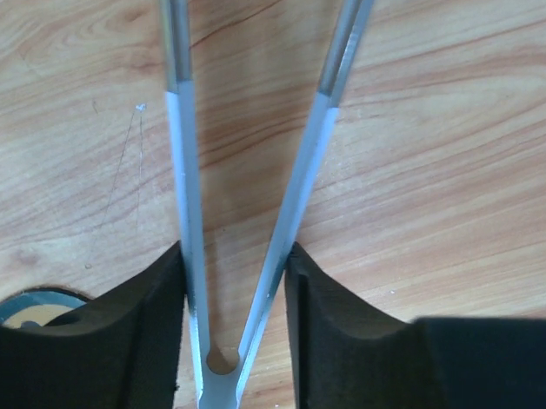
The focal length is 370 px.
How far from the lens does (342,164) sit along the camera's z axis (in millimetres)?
139

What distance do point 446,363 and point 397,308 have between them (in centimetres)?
14.8

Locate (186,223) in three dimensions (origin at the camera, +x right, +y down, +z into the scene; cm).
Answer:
(-3.3, 0.7, 13.9)

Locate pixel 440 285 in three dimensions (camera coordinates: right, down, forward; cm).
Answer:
(7.3, 3.5, 16.7)

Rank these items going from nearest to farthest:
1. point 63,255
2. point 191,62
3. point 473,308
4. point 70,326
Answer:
point 70,326 → point 191,62 → point 63,255 → point 473,308

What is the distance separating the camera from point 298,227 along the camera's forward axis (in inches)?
5.91

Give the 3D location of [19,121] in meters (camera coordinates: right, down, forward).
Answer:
(-0.089, -0.029, 0.125)

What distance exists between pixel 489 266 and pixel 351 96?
9.7 cm

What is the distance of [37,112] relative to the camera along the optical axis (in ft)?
0.407

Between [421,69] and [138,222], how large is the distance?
116 millimetres

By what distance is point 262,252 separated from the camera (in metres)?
0.155

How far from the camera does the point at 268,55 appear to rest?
12.1 centimetres

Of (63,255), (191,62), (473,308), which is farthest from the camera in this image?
(473,308)

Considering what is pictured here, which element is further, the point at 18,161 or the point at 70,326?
the point at 18,161

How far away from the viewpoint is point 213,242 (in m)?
0.151

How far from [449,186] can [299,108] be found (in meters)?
0.066

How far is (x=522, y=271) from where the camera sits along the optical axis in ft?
0.544

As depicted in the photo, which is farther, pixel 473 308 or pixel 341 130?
pixel 473 308

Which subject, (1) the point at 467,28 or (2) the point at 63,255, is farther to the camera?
(2) the point at 63,255

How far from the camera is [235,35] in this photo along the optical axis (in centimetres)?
11.7

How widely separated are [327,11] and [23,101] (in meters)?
0.105

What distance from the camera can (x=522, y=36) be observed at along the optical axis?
0.403 feet

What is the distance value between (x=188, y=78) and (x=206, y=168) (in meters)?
0.032
